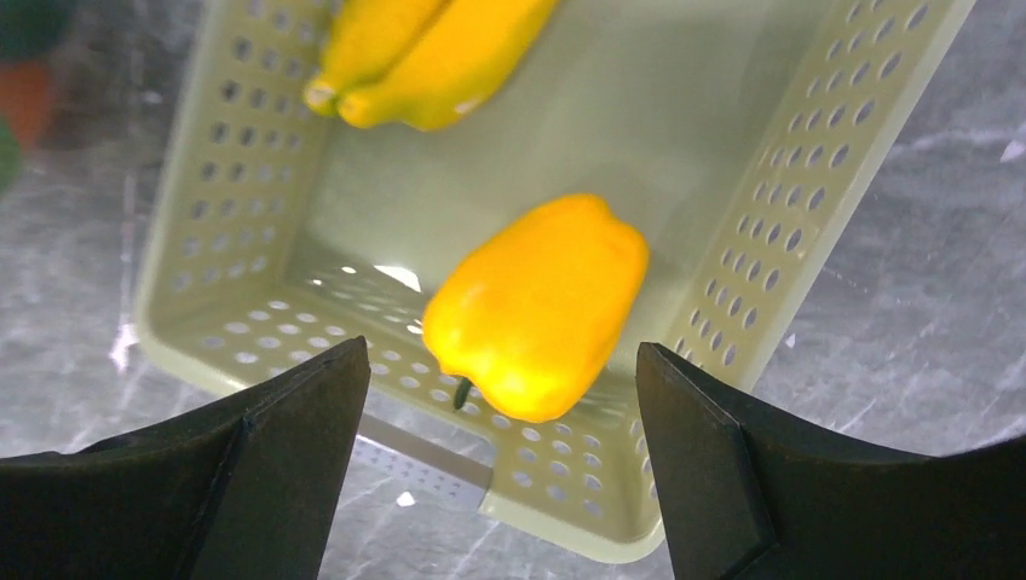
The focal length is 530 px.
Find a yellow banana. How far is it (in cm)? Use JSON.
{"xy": [457, 65], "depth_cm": 20.4}
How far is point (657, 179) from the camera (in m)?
0.241
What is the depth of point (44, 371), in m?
0.295
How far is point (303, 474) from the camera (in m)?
0.105
